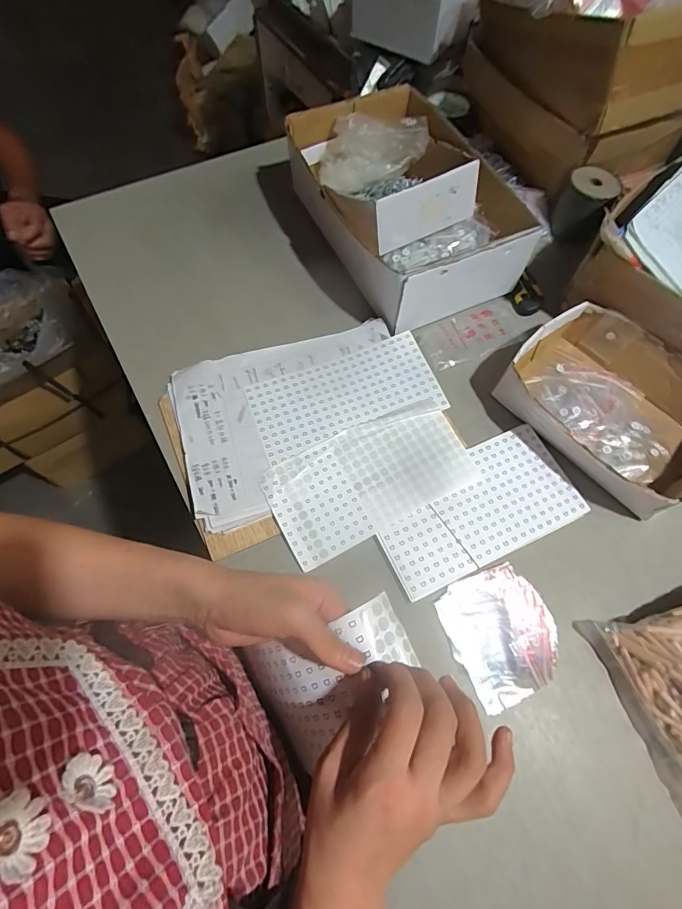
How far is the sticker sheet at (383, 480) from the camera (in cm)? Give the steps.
Opposite edges: (279, 529), (454, 431)
Physical size ≈ 23.1 cm
Size in the image = √((454 − 279)² + (529 − 431)²) = 201 px
Focal length ≈ 430 px
Distance from the camera = focal length × physical size ÷ size in the image = 430 × 23.1 ÷ 201 = 49.4 cm
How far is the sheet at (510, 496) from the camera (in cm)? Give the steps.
Opposite edges: (455, 539), (557, 463)
Physical size ≈ 14.7 cm
Size in the image = √((557 − 455)² + (539 − 463)²) = 127 px
Distance from the camera = focal length × physical size ÷ size in the image = 430 × 14.7 ÷ 127 = 49.8 cm
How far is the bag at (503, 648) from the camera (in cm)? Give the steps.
Opposite edges: (467, 578), (533, 694)
Physical size ≈ 13.6 cm
Size in the image = √((533 − 467)² + (694 − 578)²) = 133 px
Distance from the camera = focal length × physical size ÷ size in the image = 430 × 13.6 ÷ 133 = 44.0 cm
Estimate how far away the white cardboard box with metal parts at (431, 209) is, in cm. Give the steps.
Opposite edges: (346, 101), (482, 304)
Physical size ≈ 34.2 cm
Size in the image = √((482 − 346)² + (304 − 101)²) = 244 px
Distance from the camera = focal length × physical size ÷ size in the image = 430 × 34.2 ÷ 244 = 60.3 cm
